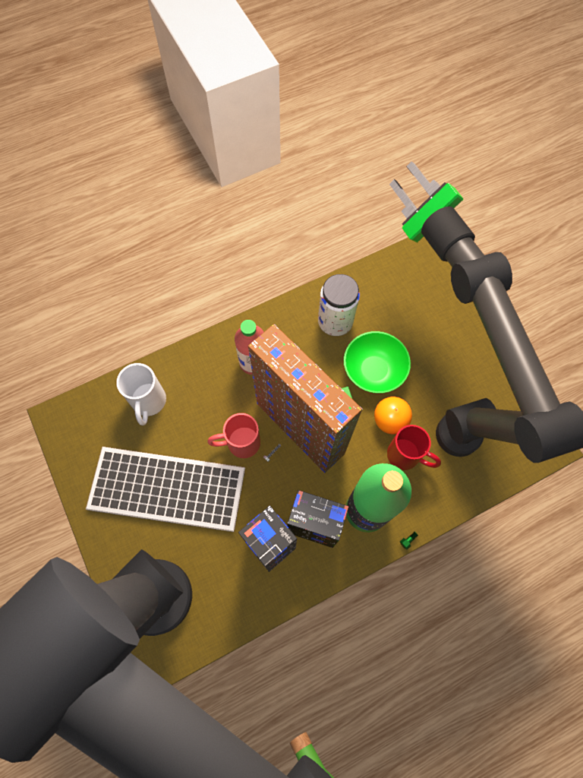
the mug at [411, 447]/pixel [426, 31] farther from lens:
Pixel [426, 31]
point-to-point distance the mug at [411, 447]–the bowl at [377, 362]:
0.2 m
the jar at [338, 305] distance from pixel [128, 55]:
2.1 m
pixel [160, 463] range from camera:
1.2 m
